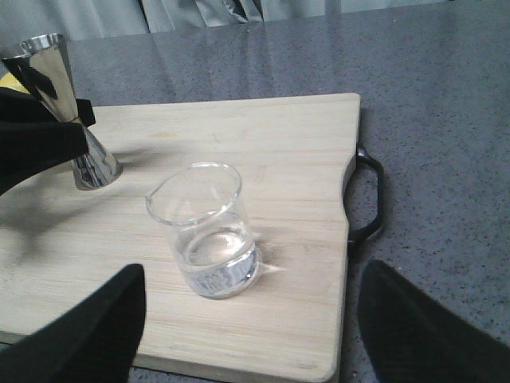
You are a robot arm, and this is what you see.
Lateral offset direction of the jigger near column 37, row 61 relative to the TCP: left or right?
Left, no doubt.
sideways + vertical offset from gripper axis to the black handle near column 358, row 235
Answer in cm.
Move the gripper 6.3cm to the right and 4.3cm down.
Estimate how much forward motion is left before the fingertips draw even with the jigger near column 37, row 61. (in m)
Still 0.174m.
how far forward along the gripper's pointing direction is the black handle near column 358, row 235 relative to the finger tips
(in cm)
The black handle near column 358, row 235 is 11.2cm ahead.
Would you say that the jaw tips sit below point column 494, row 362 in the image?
No.
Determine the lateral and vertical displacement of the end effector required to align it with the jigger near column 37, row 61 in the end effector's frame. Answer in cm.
To center the jigger near column 37, row 61 on the tool axis, the gripper moves 14.3cm to the left and 5.4cm up.
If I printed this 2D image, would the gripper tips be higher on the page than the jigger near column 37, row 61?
No.
